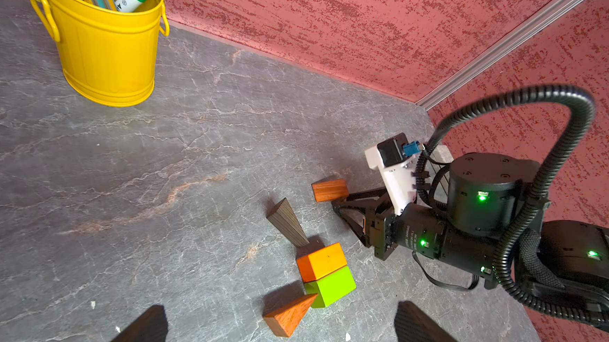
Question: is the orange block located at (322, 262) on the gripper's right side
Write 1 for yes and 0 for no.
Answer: 1

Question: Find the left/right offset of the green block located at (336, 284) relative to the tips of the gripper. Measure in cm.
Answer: right: 7.1 cm

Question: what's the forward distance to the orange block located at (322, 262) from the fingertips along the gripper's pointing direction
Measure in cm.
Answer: about 16.5 cm

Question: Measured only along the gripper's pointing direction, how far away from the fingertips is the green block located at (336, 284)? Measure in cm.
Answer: about 15.2 cm

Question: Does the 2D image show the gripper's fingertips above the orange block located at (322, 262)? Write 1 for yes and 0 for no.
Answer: 0

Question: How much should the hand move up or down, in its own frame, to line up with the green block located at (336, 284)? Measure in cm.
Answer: down: 15.9 cm

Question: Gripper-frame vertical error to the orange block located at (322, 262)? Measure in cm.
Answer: down: 13.7 cm

